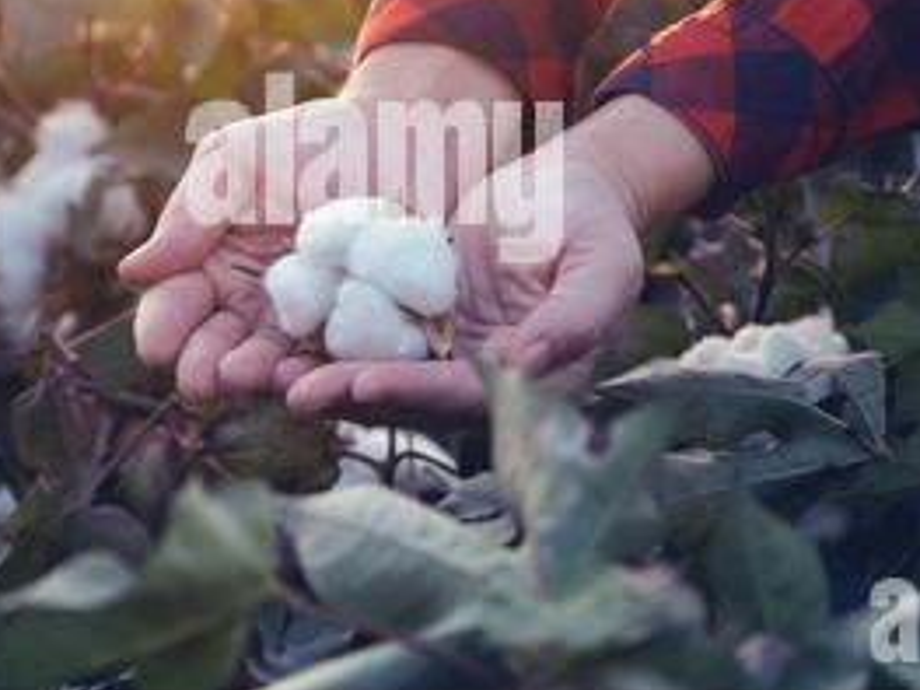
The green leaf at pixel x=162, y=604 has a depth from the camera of 1.39 meters.
